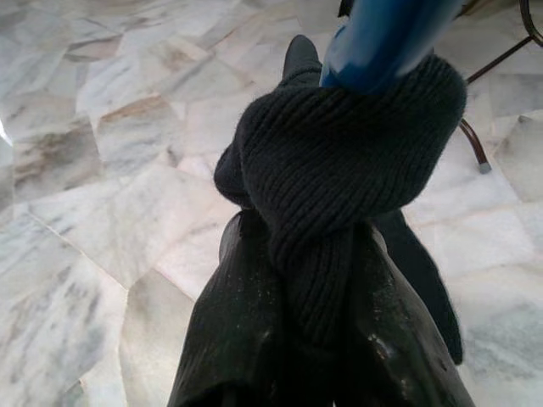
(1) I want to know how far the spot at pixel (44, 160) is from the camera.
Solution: Seen from the camera, the spot at pixel (44, 160) lies at a depth of 47.5 inches.
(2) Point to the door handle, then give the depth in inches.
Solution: I'd need a view that shows the door handle, and this one doesn't.
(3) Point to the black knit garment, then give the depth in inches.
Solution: (340, 161), 2.3 inches
